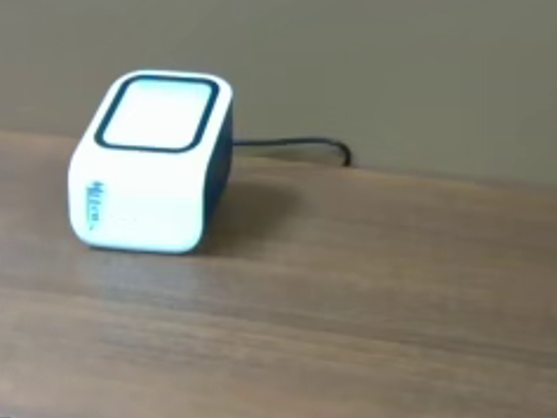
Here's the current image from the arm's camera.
In this image, the depth of pixel (156, 250) is roughly 52.5 cm.
Between pixel (525, 29) and pixel (102, 71), the more distant from the lens is pixel (102, 71).
From the viewpoint of this photo, pixel (522, 329) is 43.6 cm away.
Along the camera's viewing axis, pixel (367, 184) is 62.1 cm out.
Relative to the camera, pixel (59, 381) sits at a depth of 41.3 cm.
From the look of it, pixel (19, 409) is 39.4 cm from the camera.
